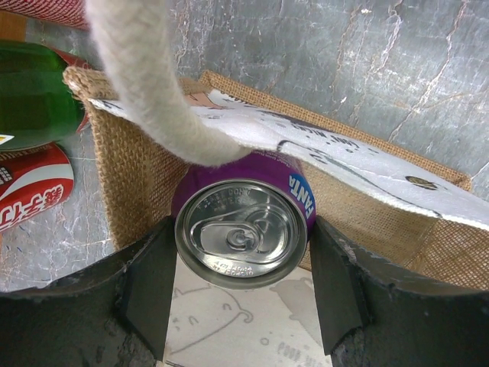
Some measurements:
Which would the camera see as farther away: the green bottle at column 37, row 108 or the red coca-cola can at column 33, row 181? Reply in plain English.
Comparing the green bottle at column 37, row 108 with the red coca-cola can at column 33, row 181, the object at greater depth is the red coca-cola can.
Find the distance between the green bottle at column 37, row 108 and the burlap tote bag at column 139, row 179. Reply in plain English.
The segment joining the green bottle at column 37, row 108 and the burlap tote bag at column 139, row 179 has a length of 11 centimeters.
